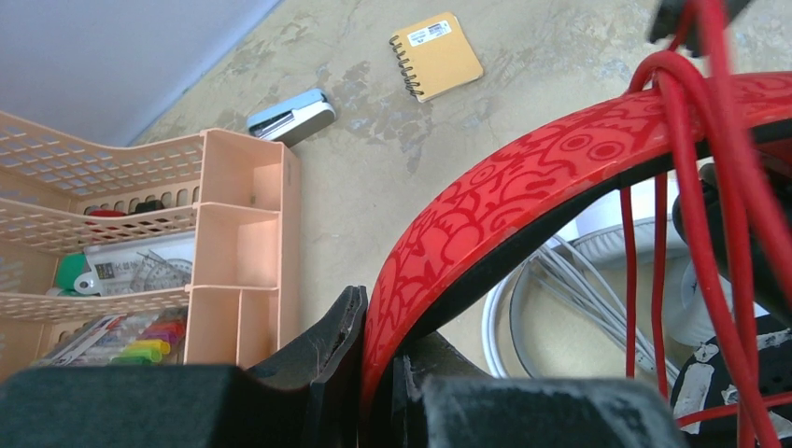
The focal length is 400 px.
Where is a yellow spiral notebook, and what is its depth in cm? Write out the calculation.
Pixel: (438, 61)
Opposite edges: (401, 70), (467, 41)
Apparent span = √((467 − 401)² + (70 − 41)²) = 72 px
Actual span ≈ 8.5 cm
Distance from the camera = focal length × actual span ÷ apparent span = 400 × 8.5 ÷ 72 = 47.2 cm
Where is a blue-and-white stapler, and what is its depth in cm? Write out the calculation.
Pixel: (295, 119)
Opposite edges: (283, 102), (300, 140)
Apparent span = √((300 − 283)² + (140 − 102)²) = 42 px
Actual span ≈ 4.9 cm
Distance from the camera = focal length × actual span ÷ apparent span = 400 × 4.9 ÷ 42 = 46.7 cm
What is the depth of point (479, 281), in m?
0.086
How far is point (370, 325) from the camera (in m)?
0.094
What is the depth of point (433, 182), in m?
0.433
